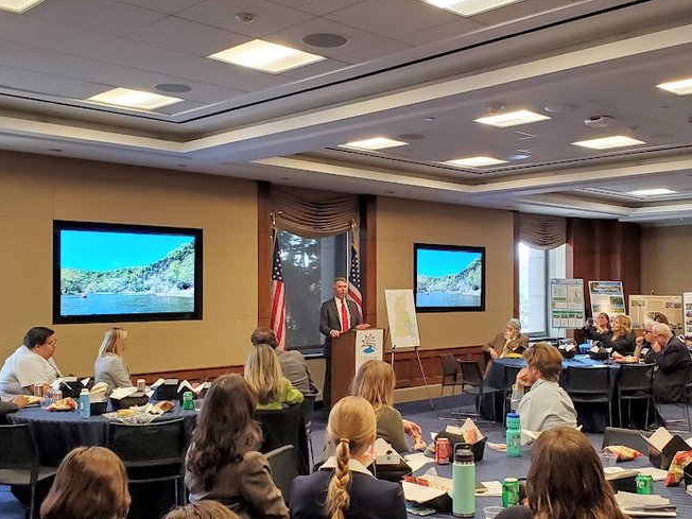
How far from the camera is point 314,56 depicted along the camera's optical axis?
17.6ft

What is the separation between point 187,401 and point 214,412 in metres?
2.73

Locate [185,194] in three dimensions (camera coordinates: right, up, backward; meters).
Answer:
(-1.94, 0.78, -9.34)

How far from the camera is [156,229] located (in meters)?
9.03

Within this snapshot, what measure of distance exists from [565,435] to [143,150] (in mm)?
6551

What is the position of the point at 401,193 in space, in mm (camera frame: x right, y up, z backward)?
(832, 974, -11130)

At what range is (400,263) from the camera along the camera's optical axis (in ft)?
38.2

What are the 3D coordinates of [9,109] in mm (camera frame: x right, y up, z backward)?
(-2948, 1314, -6908)

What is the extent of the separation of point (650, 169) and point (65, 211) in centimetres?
696

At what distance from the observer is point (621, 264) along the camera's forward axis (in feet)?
50.7

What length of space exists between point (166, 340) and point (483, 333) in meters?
5.91

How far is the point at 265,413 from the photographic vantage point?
16.5 ft

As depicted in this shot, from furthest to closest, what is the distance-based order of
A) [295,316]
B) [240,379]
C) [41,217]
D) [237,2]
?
[295,316] > [41,217] > [237,2] > [240,379]

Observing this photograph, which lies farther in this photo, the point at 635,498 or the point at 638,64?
the point at 638,64

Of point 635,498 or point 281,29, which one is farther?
point 281,29

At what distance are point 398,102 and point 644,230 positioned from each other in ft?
39.3

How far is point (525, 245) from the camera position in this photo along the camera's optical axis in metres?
14.0

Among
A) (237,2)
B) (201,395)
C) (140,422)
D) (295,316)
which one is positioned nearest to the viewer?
(237,2)

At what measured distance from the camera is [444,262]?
12298 mm

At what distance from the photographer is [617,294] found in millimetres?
14646

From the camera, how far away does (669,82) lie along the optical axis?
5.65m

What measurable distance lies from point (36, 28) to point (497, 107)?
3.53 meters
